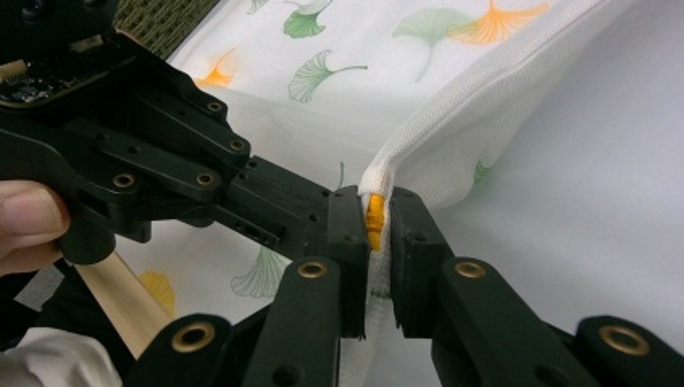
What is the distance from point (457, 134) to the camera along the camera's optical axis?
0.125 meters

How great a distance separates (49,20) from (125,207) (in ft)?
0.236

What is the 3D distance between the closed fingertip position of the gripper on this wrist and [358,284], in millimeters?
36

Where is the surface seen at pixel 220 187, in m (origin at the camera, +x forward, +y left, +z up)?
(0.137, 0.047, 0.002)

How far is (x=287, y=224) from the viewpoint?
144mm

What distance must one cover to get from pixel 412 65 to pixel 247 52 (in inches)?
6.70

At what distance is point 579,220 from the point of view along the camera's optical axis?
0.146 metres

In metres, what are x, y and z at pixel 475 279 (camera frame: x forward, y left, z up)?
(0.067, -0.026, -0.017)

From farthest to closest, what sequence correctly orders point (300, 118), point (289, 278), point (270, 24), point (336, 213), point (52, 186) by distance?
point (270, 24)
point (300, 118)
point (52, 186)
point (336, 213)
point (289, 278)

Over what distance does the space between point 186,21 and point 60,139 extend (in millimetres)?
331

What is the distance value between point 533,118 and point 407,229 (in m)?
0.135

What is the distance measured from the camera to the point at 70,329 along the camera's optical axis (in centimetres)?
36.3

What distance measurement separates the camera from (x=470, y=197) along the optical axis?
0.556 ft

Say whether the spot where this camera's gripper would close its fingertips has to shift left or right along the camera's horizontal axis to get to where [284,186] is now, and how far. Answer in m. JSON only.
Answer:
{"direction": "left", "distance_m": 0.033}

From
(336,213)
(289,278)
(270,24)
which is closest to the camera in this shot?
(289,278)

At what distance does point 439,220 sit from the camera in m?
0.170

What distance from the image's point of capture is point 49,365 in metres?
0.263

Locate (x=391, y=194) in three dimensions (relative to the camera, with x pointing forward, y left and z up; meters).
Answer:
(0.103, -0.015, 0.000)

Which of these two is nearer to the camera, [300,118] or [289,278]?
[289,278]

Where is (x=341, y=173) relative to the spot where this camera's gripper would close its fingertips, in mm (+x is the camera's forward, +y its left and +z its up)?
(97, 9, 18)

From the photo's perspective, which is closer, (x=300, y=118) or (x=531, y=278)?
(x=531, y=278)

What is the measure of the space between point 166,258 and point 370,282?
0.632 feet

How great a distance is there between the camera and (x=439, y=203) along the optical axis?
161mm

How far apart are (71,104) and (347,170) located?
0.434 ft

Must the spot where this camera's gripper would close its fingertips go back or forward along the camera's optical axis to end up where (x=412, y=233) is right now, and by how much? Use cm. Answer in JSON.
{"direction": "back", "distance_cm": 3.3}

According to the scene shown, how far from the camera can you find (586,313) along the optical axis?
0.425 ft
